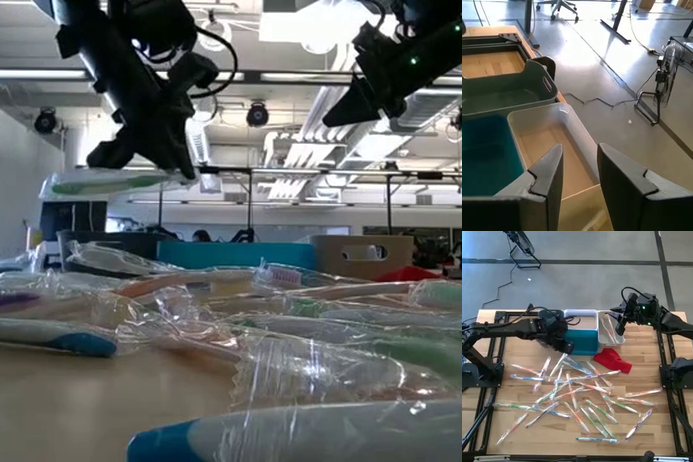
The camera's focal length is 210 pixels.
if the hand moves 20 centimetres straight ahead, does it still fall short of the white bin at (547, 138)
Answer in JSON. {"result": true}
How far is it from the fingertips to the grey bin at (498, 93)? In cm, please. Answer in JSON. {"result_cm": 42}
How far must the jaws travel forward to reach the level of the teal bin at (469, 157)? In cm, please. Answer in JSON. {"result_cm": 22}
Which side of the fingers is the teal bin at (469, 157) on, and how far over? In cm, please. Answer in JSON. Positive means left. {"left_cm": 18}
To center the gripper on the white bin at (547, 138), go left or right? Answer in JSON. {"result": "left"}
